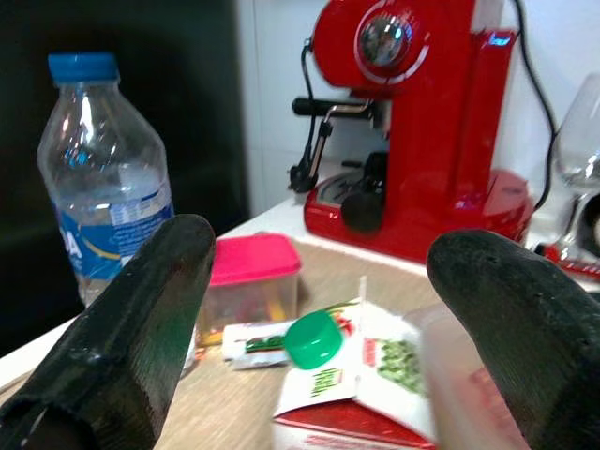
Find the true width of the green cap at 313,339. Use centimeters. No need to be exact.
3 cm
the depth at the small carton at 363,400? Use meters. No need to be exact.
0.16 m
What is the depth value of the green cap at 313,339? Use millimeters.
174 mm
